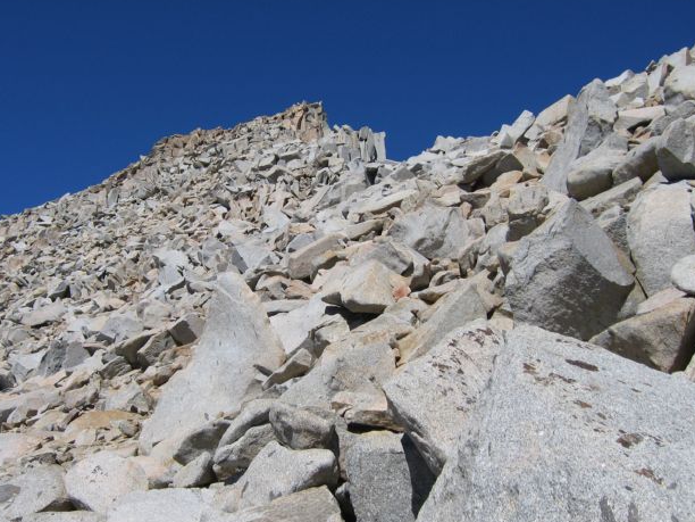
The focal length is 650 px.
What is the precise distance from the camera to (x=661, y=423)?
92.0 inches

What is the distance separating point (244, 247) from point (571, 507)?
33.7 feet

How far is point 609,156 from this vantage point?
7.08 metres

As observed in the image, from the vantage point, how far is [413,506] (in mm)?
3133

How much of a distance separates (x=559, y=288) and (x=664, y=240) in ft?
3.27

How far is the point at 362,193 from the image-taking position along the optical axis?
43.5ft

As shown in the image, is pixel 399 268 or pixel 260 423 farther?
pixel 399 268

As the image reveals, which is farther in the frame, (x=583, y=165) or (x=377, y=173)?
(x=377, y=173)

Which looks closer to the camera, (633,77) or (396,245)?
(396,245)

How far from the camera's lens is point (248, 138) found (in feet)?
90.8

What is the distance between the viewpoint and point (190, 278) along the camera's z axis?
12252mm

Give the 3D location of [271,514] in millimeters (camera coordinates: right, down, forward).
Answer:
(-403, 1344, 3452)

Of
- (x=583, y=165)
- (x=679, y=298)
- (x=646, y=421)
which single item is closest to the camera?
(x=646, y=421)

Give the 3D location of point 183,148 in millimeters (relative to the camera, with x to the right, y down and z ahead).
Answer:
(-7943, -5439, 31068)

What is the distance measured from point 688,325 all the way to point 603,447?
80.5 inches

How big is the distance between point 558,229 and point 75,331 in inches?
417

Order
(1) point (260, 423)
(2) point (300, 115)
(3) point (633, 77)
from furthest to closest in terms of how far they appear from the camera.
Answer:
(2) point (300, 115), (3) point (633, 77), (1) point (260, 423)

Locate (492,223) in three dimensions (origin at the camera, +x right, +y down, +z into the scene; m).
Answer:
(1.77, -0.46, 8.00)

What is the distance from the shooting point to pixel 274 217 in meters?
15.2

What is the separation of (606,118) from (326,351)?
5.16 meters

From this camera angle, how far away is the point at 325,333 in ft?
20.9

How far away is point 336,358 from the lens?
5.10 m

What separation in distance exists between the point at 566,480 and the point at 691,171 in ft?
15.1
